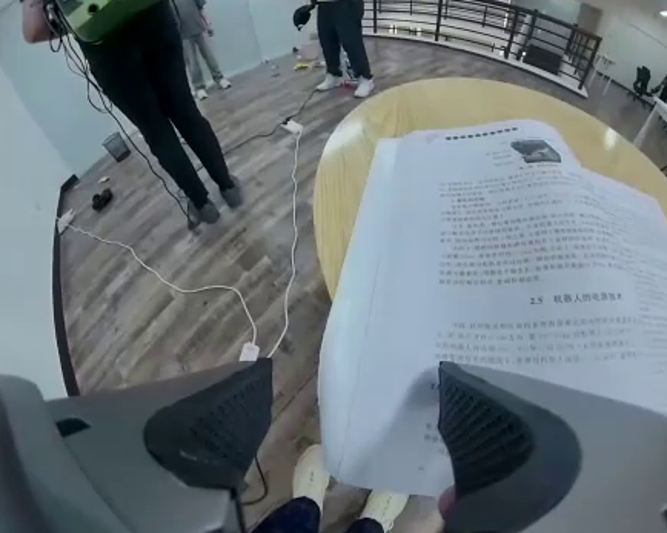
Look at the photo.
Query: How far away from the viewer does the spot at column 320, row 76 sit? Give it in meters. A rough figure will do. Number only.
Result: 2.2
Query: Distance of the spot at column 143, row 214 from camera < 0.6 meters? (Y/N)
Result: N.
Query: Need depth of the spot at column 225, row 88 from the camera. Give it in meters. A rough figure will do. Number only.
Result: 2.5
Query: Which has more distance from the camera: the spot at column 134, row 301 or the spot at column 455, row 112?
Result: spot at column 134, row 301
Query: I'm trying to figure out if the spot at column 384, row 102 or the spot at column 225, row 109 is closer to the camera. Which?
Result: spot at column 384, row 102
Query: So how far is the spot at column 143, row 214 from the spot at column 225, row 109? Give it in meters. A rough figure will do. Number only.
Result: 1.5
